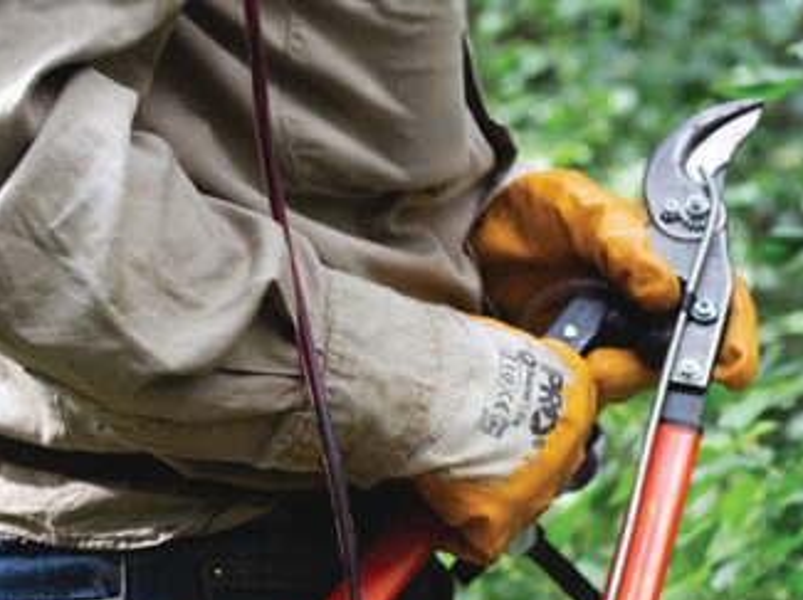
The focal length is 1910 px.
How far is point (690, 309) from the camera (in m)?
1.163
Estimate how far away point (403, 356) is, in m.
1.020
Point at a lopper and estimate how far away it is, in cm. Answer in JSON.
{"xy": [418, 539], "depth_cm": 109.1}
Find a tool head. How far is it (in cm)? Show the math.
Location: (693, 164)
Endpoints: (655, 225), (742, 100)
Span in the image = √((742 − 655)² + (225 − 100)²) = 152 px
True span ≈ 9.8 cm
Depth = focal length × true span / span in the image = 1910 × 9.8 / 152 = 123.1 cm
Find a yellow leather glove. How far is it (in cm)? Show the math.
Location: (586, 248)
Endpoints: (487, 206), (752, 374)
Span in the image = √((752 − 487)² + (374 − 206)²) = 314 px
True span ≈ 20.0 cm
Depth = focal length × true span / span in the image = 1910 × 20.0 / 314 = 121.7 cm
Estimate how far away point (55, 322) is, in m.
0.918
